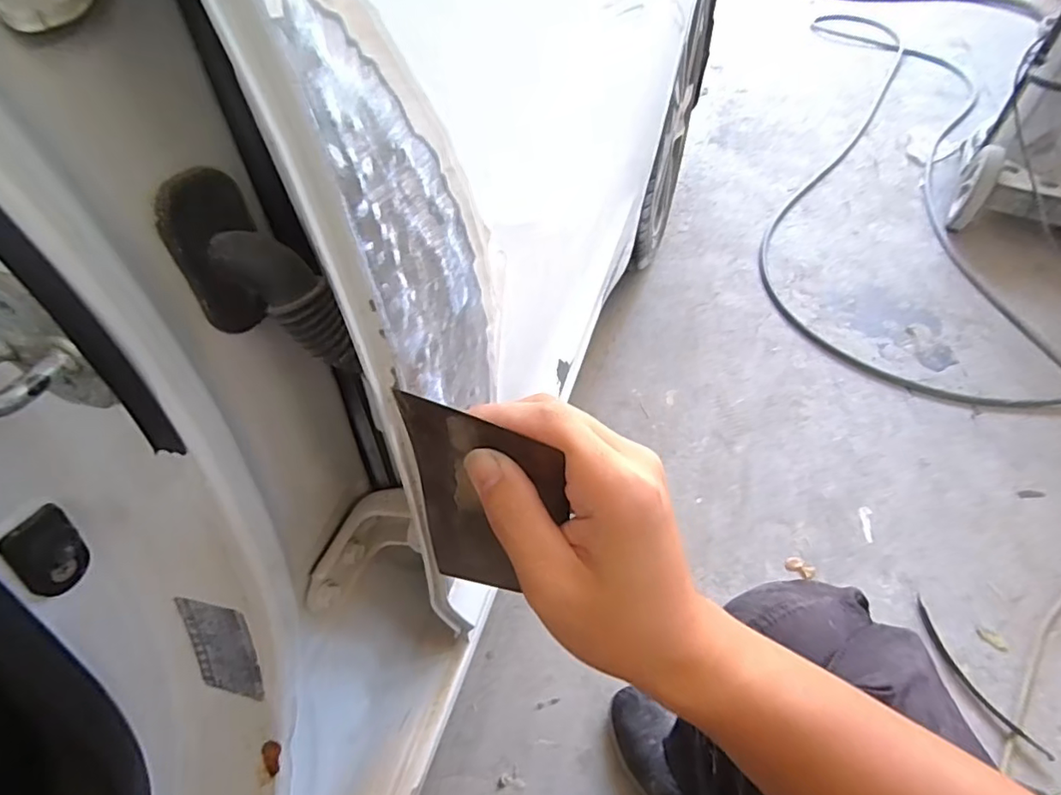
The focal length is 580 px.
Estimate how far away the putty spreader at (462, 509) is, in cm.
25.9
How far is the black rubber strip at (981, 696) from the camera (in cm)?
81.2
